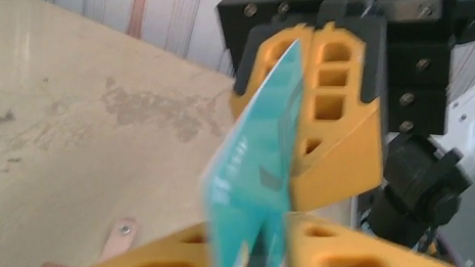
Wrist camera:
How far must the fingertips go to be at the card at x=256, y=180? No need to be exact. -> I estimate 0.02 m.
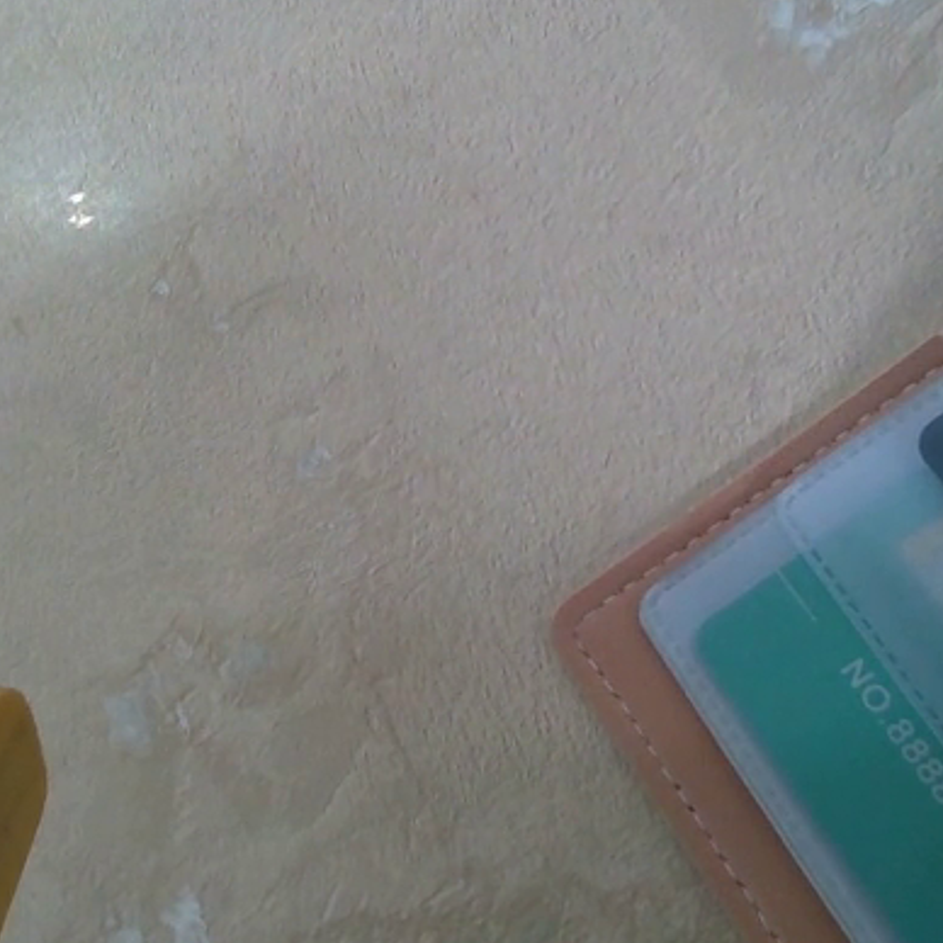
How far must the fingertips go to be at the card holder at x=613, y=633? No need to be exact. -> I estimate 0.02 m.
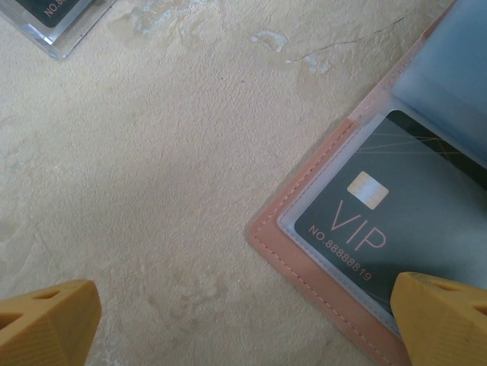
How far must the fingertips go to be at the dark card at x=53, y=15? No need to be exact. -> I estimate 0.14 m.
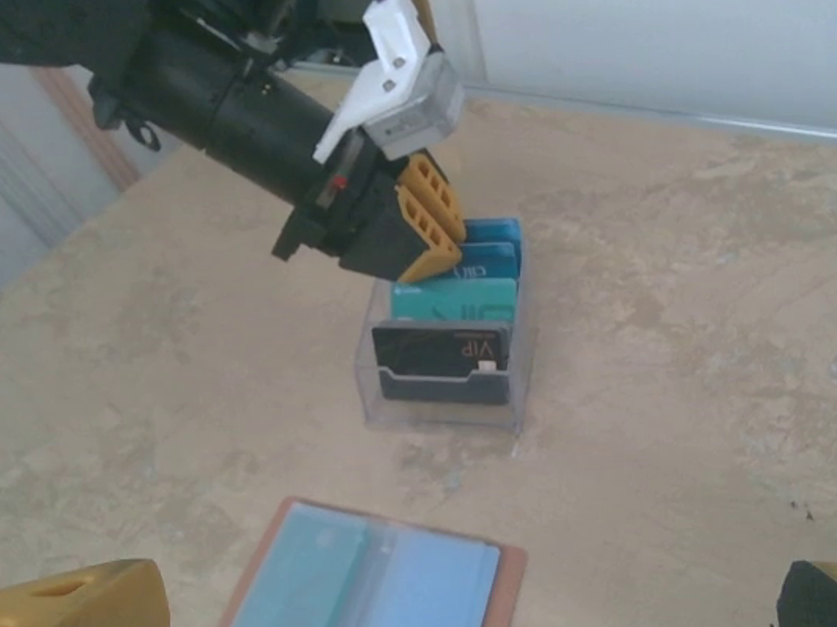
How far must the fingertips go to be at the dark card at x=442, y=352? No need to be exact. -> I estimate 0.30 m.
